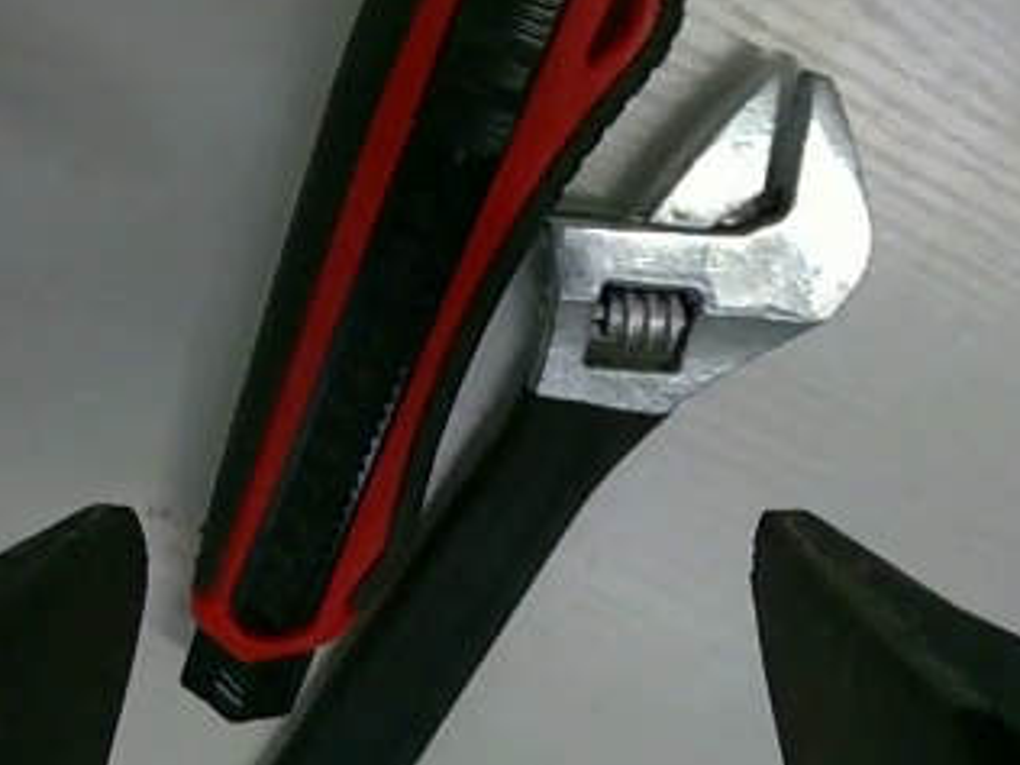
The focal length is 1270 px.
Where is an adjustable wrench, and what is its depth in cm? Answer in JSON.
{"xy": [740, 250], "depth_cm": 18.9}
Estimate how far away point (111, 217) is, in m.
0.188
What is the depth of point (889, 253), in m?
0.203
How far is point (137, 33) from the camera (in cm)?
17.7
